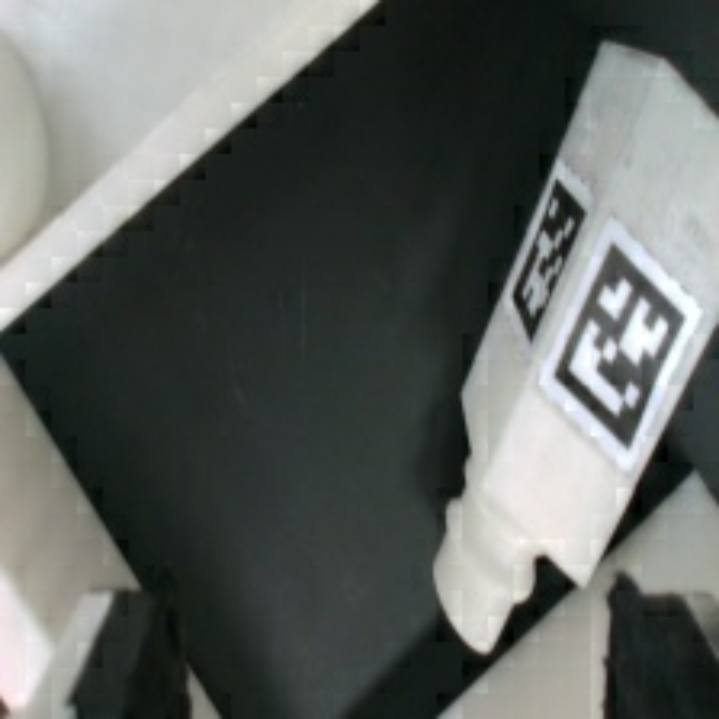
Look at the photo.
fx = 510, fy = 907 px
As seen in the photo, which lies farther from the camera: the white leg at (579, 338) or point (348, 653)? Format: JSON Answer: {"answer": "point (348, 653)"}
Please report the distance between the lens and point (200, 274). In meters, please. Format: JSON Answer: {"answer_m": 0.141}
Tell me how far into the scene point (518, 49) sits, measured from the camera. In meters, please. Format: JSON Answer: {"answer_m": 0.125}
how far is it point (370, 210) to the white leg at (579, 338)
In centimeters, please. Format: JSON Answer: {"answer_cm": 5.5}
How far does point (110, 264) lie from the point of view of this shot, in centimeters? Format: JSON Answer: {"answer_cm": 14.2}
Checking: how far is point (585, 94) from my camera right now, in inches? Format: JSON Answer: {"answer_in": 4.9}
